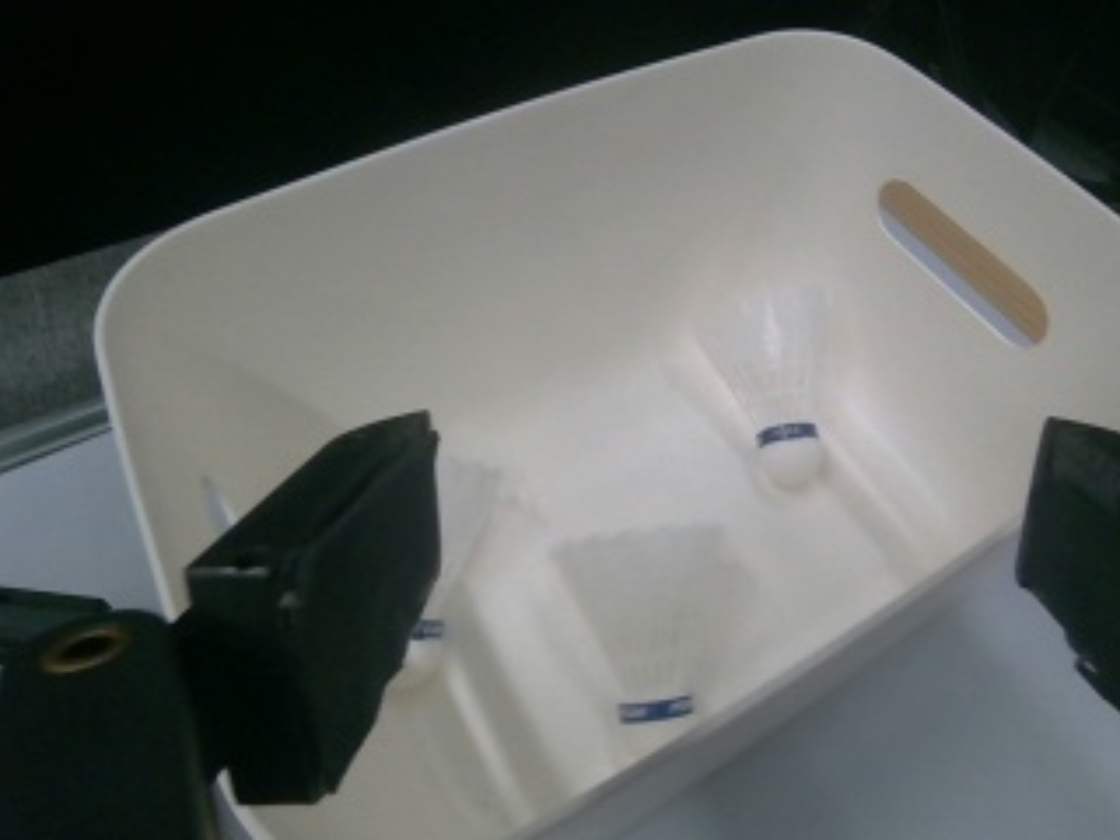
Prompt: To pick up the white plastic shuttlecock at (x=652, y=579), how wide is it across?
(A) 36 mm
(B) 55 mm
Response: B

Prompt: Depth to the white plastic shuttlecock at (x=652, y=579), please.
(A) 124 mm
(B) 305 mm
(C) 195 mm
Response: B

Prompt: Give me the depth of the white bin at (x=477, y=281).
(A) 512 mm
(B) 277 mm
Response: B

